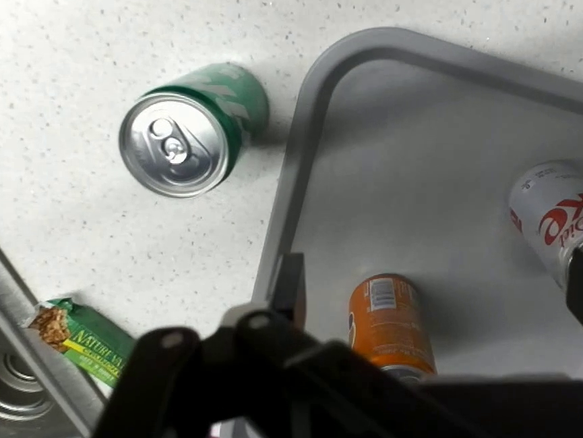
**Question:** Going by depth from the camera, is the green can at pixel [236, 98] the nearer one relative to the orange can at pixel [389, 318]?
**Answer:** Yes

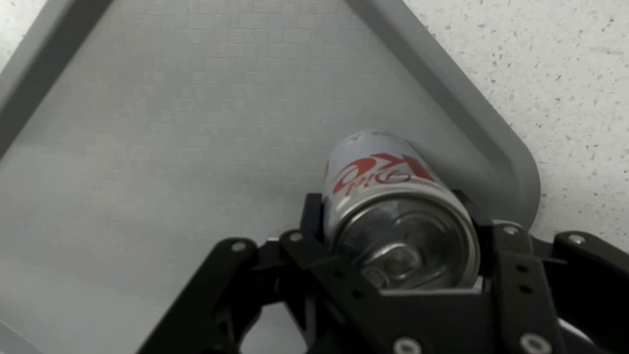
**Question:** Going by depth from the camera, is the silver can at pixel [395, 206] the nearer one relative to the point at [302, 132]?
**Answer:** Yes

